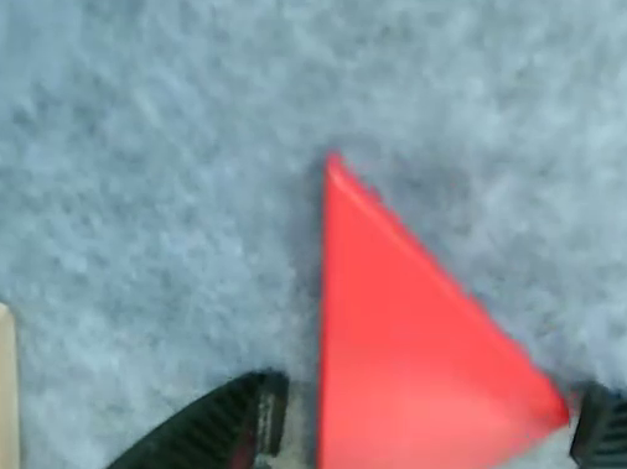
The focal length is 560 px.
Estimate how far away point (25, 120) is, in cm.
9.3
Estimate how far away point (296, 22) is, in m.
0.083
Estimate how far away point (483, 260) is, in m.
0.100
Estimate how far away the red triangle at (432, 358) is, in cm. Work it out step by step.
Actual size ≈ 3.9 cm
Endpoints: (321, 356), (527, 361)
Size in pixels = √((527 - 321)² + (361 - 356)²) = 206 px
Distance = focal length · actual size / size in pixels = 560 · 3.9 / 206 = 10.6 cm
